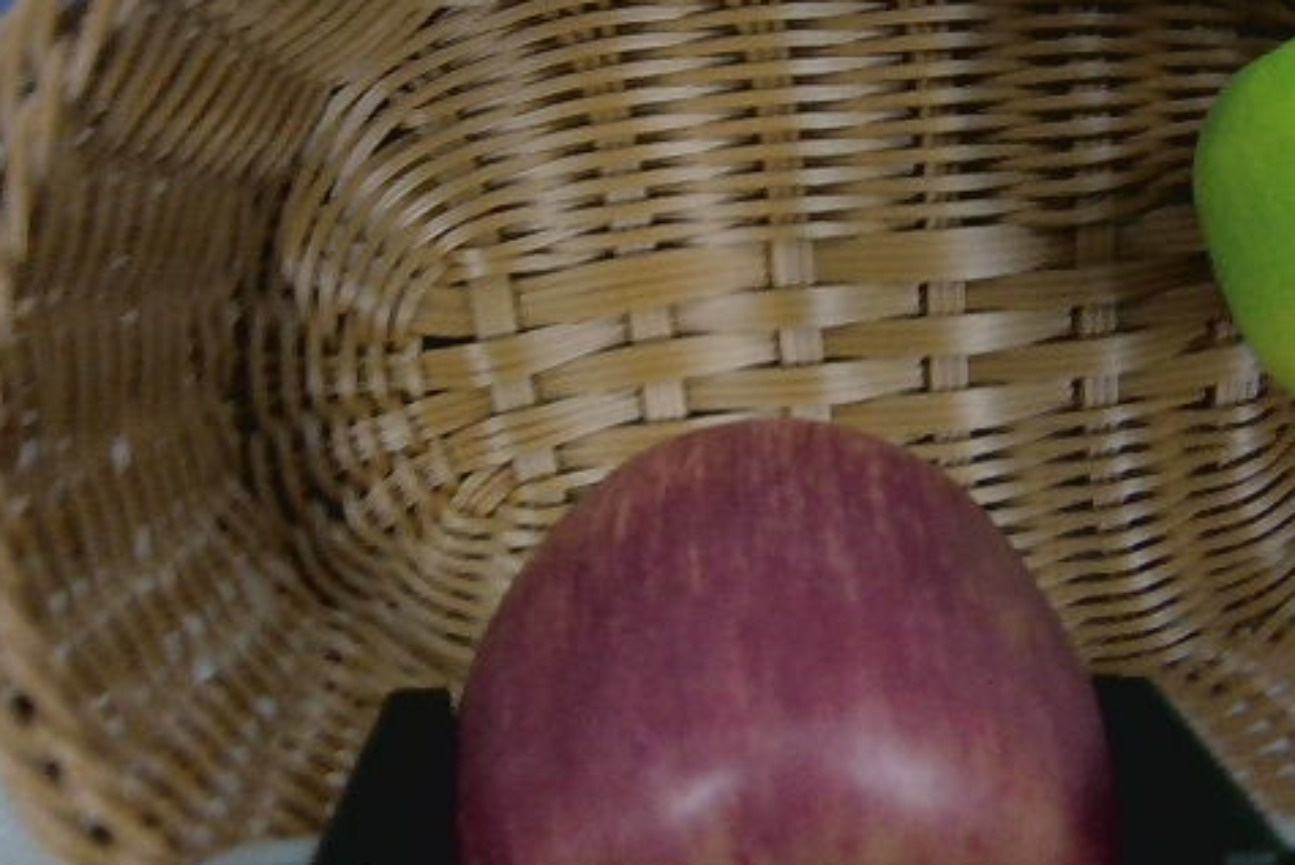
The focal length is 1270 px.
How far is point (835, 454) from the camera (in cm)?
16.3
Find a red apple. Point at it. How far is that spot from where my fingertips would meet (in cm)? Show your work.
Where the fingertips would meet: at (763, 729), depth: about 16.0 cm
Red apple: at (778, 688), depth: about 13.1 cm
Forward = object depth - fingertip depth = 13.1 - 16.0 = -2.9 cm
Right of the fingertips: about -0.1 cm
Down from the fingertips: about -1.5 cm
Total distance = sqrt(forward^2 + right^2 + down^2) = sqrt((-2.9)^2 + (-0.1)^2 + (-1.5)^2) = 3.3 cm
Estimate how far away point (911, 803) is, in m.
0.124
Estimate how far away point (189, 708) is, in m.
0.219
